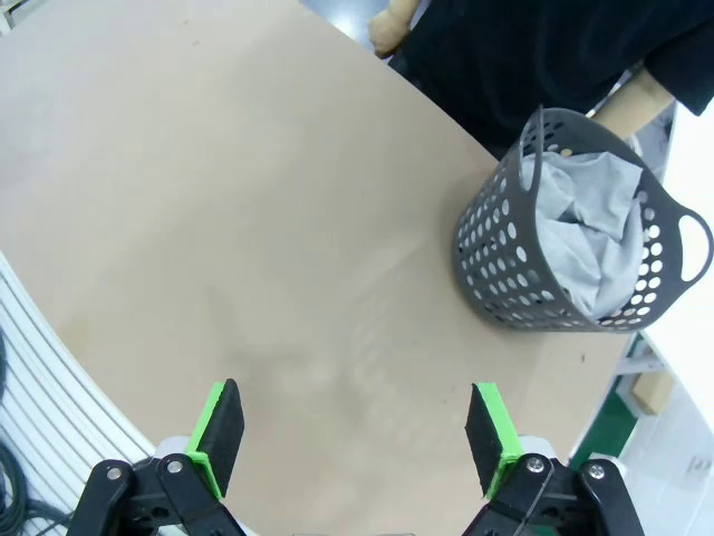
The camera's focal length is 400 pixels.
Tell me how far into the scene the black perforated plastic basket at (502, 261) sits, measured from the camera. I need it in inches. -> 15.0 inches.
How much extra distance from the camera does the spot at (681, 120) have compared with the spot at (434, 128) in inches? -> 9.0 inches.
Out of the spot at (127, 240) and the spot at (515, 403), which one is the farther away? -> The spot at (515, 403).
For this image, determine the depth of the light grey soft-fabric training pants at (580, 230). I need it in inches. -> 16.2 inches.
